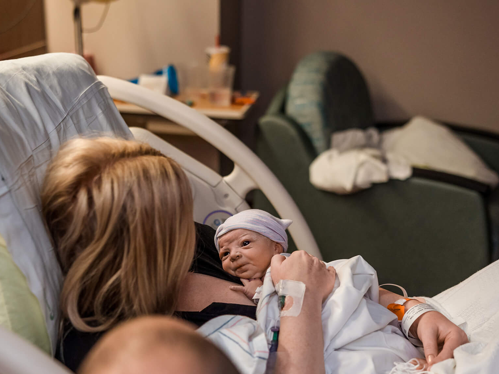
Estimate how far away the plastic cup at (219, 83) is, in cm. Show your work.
Endpoints: (222, 67), (220, 106)
Physical size ≈ 18.3 cm
Size in pixels = √((222 − 220)² + (106 − 67)²) = 39 px
Focal length ≈ 620 px
Depth = focal length × physical size / size in pixels = 620 × 18.3 / 39 = 290.9 cm
